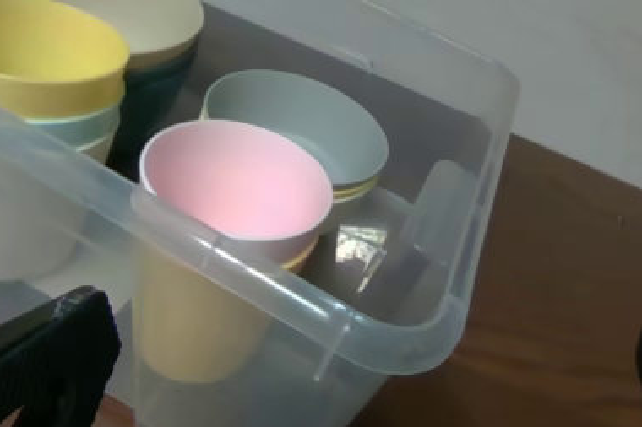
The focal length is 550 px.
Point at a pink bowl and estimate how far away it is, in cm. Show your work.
Location: (225, 167)
Edges: (158, 133), (321, 222)
Apparent span = √((321 - 158)² + (222 - 133)²) = 186 px
Actual span ≈ 7.1 cm
Distance = focal length · actual span / apparent span = 550 · 7.1 / 186 = 21.0 cm
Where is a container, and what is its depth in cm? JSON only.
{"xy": [364, 316], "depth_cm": 13.6}
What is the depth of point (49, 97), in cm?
19.6
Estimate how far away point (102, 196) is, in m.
0.15
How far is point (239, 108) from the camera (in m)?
0.36
